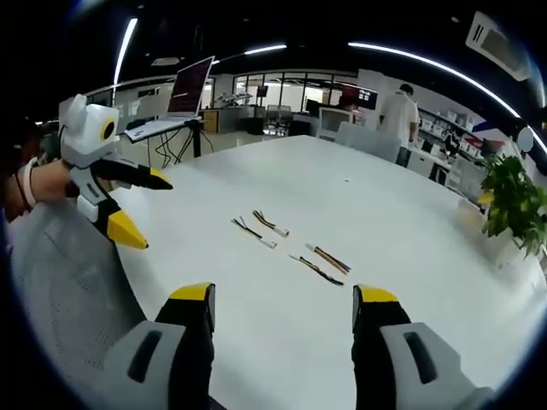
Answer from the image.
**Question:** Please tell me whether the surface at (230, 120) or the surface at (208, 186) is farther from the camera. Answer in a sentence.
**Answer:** The surface at (230, 120) sits farther back.

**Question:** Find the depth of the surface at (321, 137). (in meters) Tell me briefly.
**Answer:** Roughly 2.29 m.

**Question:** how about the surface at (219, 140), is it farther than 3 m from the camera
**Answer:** yes

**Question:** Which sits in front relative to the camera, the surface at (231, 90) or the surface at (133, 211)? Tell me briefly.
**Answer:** The surface at (133, 211), by the look of it.

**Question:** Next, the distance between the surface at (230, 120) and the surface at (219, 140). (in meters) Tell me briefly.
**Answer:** 1.06 m

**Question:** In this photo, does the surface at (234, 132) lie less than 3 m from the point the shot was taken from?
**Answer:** no

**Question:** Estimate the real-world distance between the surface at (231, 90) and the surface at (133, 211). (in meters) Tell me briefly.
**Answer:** Just about 6.43 m.

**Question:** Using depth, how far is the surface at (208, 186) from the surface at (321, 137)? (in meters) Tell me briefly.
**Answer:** Roughly 2.20 m in a straight line.

